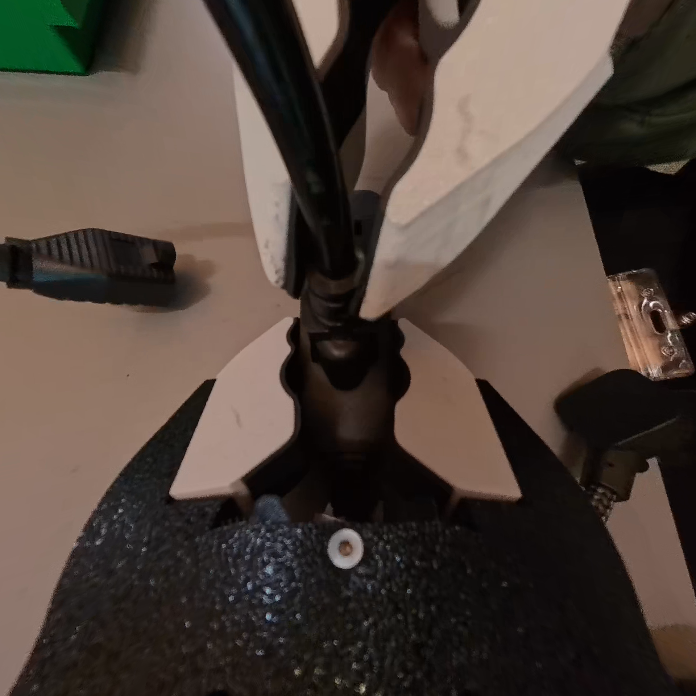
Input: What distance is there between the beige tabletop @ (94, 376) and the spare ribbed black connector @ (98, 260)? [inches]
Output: 2.4 inches.
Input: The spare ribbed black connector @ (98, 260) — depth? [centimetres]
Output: 11.2 centimetres.
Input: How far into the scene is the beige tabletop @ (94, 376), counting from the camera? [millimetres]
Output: 139 millimetres.
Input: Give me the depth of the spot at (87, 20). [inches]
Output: 7.0 inches.
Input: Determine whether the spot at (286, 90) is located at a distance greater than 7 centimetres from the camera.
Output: No.
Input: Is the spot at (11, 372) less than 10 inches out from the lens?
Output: Yes.
